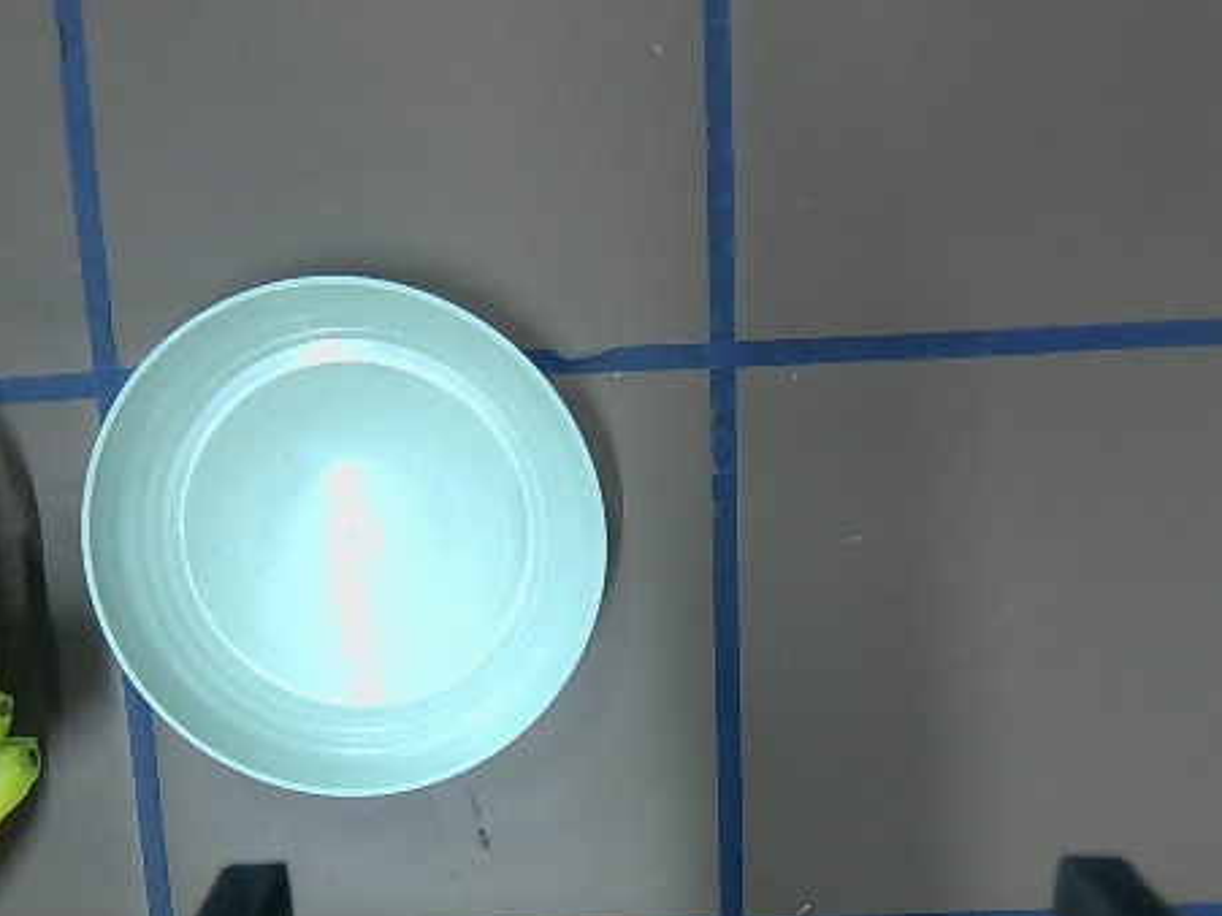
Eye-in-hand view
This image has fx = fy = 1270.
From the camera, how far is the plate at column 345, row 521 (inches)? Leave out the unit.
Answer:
19.4
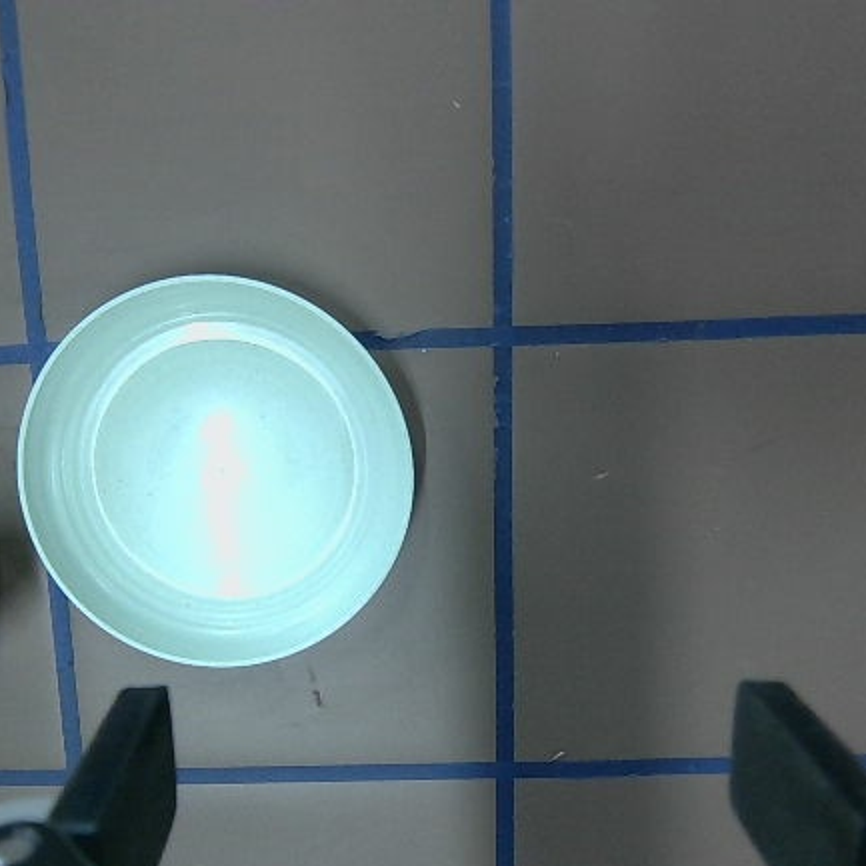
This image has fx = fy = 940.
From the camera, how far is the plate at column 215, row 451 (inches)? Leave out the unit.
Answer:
19.0
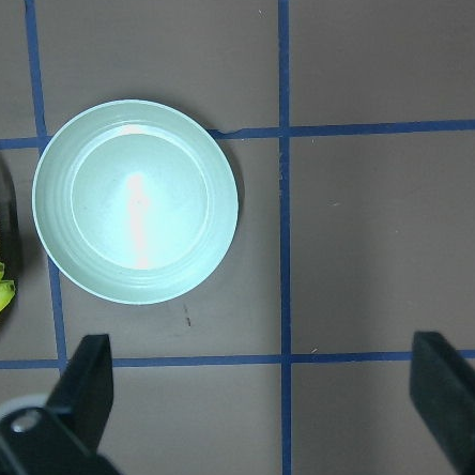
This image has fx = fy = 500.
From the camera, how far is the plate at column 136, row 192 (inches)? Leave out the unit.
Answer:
19.5
